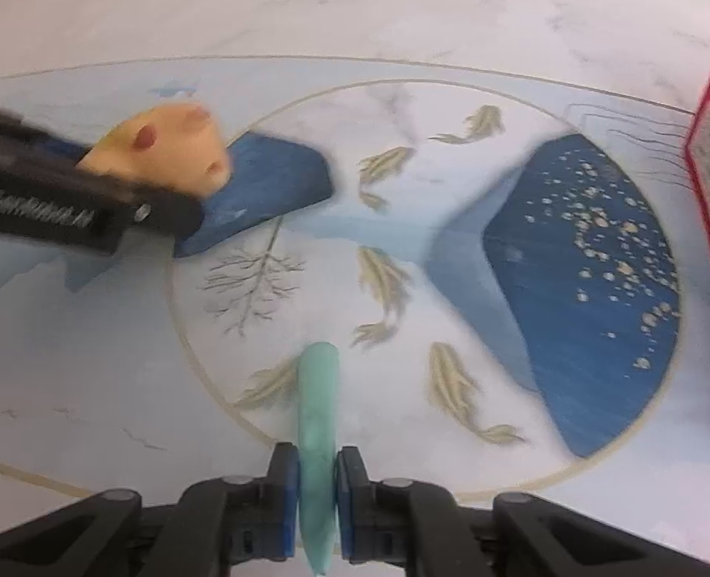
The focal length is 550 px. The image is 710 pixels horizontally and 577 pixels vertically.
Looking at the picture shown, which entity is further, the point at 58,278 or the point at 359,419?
the point at 58,278

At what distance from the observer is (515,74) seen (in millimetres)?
331

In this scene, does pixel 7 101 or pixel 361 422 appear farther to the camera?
pixel 7 101

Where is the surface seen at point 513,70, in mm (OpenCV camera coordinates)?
(106, -145, 335)

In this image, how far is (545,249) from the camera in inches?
9.64

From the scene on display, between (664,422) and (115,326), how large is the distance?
0.236 metres

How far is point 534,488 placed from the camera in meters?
0.181

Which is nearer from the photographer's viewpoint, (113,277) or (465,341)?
(465,341)

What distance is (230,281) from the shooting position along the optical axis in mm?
235

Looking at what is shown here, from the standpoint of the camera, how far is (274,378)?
208mm

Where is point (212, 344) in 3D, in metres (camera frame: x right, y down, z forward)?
(-0.058, 0.022, 0.217)

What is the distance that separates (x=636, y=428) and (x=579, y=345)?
42 millimetres

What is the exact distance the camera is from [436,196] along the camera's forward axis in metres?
0.264

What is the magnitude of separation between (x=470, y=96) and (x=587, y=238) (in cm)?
12.1

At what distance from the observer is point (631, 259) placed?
243 millimetres

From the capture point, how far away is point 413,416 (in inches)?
7.82

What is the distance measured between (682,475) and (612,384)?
1.92 inches

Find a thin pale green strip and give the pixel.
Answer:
(318,406)
